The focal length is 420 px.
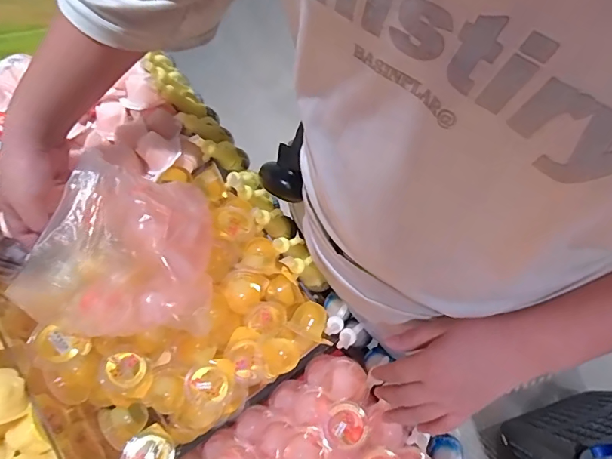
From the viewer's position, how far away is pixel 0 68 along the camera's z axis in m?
0.633

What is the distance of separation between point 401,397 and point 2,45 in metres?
0.764

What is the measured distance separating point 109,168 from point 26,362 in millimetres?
228

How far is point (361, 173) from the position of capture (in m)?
0.321

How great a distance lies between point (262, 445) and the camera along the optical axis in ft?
1.667

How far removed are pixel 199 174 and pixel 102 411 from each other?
12.89 inches

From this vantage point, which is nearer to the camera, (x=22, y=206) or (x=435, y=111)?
(x=435, y=111)

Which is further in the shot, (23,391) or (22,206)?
(22,206)

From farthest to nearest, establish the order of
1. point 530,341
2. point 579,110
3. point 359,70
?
point 530,341 → point 359,70 → point 579,110

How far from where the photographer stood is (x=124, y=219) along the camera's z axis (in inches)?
18.23

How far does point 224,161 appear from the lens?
64.9 cm

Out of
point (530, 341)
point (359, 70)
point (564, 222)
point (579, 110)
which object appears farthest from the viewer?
point (530, 341)

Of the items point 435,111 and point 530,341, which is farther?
point 530,341

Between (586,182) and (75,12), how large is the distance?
1.460ft

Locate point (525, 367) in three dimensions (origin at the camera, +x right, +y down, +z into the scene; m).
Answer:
(0.194, 0.122, 0.359)

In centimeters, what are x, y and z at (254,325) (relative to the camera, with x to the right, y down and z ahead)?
(-6.1, 11.9, 53.0)

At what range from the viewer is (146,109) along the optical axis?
0.602 metres

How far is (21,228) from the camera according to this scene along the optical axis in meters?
0.527

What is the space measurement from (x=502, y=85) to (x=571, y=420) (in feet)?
3.928

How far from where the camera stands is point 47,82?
45.9cm

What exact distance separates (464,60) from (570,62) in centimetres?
5.0

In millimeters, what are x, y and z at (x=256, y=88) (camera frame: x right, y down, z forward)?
(-200, -591, 1792)

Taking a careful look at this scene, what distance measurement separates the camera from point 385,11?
21.7 cm
